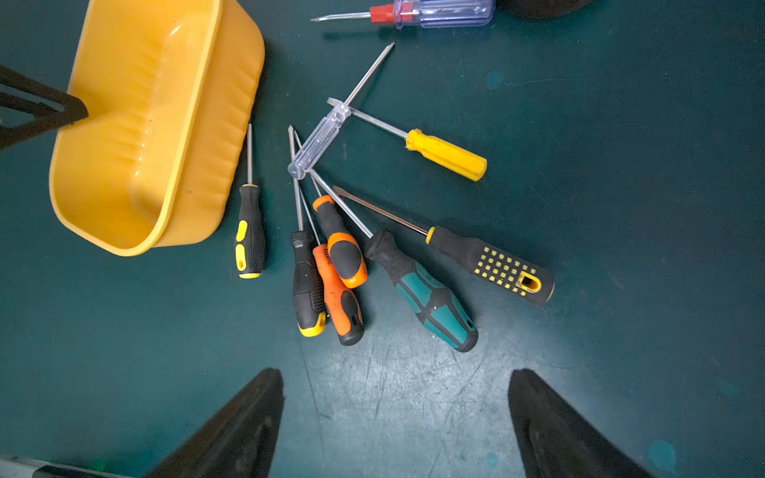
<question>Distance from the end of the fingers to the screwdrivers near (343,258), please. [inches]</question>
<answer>The gap is 5.6 in.</answer>
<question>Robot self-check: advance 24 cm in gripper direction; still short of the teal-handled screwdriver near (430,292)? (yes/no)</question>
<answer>no</answer>
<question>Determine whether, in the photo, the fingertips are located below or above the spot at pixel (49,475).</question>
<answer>In the photo, the fingertips are above the spot at pixel (49,475).</answer>
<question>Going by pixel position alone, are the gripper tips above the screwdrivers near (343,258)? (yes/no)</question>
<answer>No.</answer>
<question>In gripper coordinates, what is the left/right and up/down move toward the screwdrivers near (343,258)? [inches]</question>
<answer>The alignment correction needed for the screwdrivers near (343,258) in the end effector's frame is 1.6 in left and 1.2 in down.</answer>
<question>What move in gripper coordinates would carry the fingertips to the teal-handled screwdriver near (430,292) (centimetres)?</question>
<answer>Move the gripper 2.9 cm right, 3.8 cm down and 10.2 cm forward.</answer>
